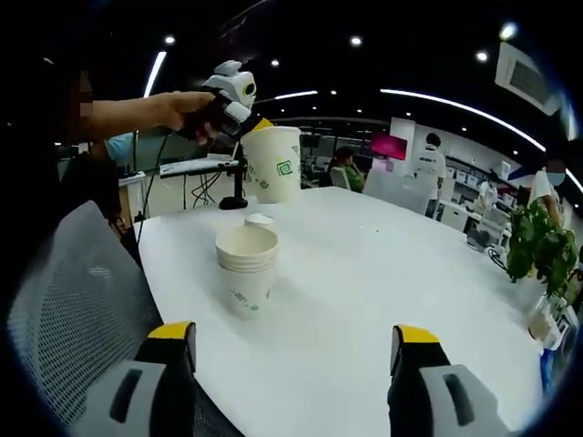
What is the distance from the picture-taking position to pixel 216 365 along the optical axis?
161mm

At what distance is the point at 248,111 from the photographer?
0.211 metres

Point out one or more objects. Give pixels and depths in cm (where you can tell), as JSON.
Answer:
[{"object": "mesh chair", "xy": [82, 291]}, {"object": "white table", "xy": [383, 273], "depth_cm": 36.4}]

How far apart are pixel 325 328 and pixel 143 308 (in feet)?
0.909

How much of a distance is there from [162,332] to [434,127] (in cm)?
581.9

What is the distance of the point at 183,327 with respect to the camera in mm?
88

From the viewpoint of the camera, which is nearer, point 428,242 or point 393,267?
point 393,267

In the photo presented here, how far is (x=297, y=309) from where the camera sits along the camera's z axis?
10.22 inches

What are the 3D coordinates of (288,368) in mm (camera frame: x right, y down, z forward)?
(-4, 147, 173)

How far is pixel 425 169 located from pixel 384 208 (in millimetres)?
1520

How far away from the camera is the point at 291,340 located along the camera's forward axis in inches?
8.28

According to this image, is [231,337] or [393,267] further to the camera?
[393,267]

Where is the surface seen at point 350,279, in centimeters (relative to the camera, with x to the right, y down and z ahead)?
(10.8, 8.5, 33.9)

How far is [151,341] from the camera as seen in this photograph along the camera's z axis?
67 millimetres

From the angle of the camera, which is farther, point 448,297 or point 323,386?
point 448,297

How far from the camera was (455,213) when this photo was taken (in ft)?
6.318

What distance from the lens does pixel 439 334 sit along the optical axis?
0.207 metres

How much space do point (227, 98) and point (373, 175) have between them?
115.2cm
